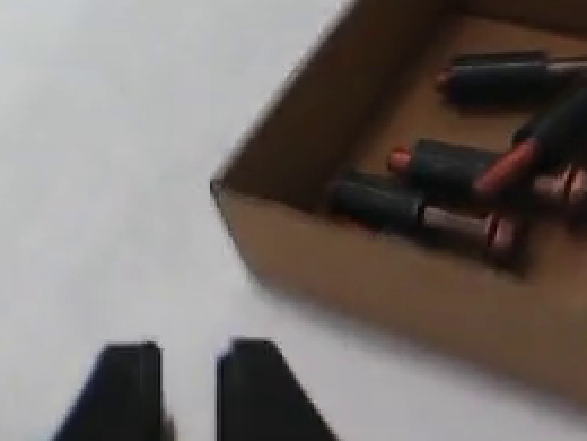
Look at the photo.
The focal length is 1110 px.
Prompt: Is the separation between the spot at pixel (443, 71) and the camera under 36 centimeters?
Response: no

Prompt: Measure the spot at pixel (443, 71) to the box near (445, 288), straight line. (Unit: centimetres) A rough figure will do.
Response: roughly 14 centimeters

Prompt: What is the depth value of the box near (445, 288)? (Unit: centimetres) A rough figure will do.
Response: roughly 36 centimeters

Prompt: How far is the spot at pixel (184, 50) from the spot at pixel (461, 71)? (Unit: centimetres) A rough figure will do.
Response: roughly 15 centimeters

